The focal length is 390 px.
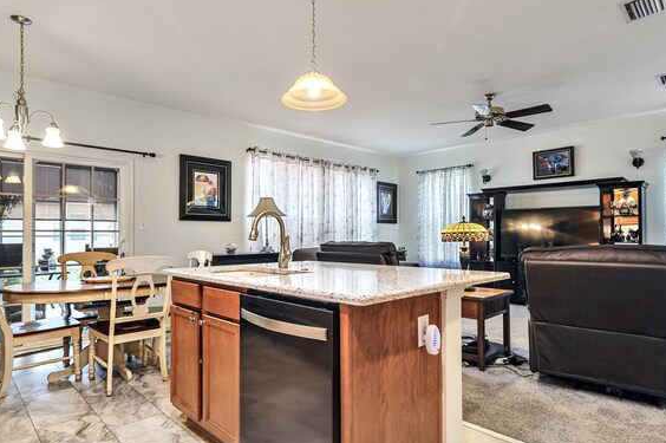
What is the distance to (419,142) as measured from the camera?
7.01 meters

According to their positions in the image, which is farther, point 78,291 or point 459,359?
point 78,291

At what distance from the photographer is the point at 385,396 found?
1453 millimetres

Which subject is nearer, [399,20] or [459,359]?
[459,359]

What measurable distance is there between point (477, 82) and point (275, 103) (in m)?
2.33

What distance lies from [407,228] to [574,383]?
5.35m

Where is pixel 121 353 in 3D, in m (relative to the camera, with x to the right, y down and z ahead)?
(-1.74, 1.09, 3.20)

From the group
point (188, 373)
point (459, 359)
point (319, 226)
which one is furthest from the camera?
point (319, 226)

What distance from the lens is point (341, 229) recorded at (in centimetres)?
697

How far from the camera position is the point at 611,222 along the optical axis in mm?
5476

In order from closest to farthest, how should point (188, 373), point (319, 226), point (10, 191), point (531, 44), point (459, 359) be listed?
point (459, 359)
point (188, 373)
point (531, 44)
point (10, 191)
point (319, 226)

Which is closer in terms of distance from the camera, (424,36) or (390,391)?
(390,391)

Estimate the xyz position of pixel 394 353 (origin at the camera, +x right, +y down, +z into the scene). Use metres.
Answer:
(0.24, 0.51, 1.49)

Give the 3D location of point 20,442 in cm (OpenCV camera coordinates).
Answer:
(-170, 121, 212)

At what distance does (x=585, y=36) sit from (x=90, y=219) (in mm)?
5133

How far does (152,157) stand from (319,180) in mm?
2689

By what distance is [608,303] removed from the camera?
2.61 metres

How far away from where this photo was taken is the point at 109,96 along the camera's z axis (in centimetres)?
451

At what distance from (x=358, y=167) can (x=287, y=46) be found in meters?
4.04

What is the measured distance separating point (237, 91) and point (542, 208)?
4868 millimetres

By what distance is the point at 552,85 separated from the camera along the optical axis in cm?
432

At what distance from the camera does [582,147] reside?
5.92 metres

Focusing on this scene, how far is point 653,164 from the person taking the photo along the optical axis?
17.4 feet
